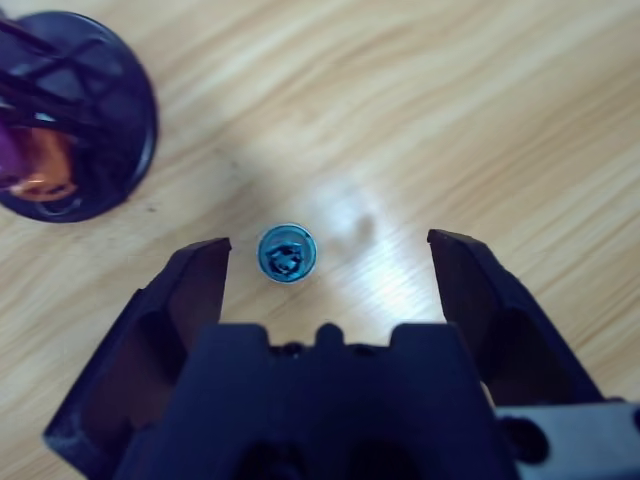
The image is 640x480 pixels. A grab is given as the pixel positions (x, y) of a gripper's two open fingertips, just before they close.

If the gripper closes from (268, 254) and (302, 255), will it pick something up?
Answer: No

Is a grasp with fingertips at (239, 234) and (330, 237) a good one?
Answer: No

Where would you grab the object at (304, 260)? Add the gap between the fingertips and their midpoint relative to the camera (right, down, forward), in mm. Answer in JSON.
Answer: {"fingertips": [[245, 230], [327, 274]], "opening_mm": 54, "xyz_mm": [-24, -1, 174]}

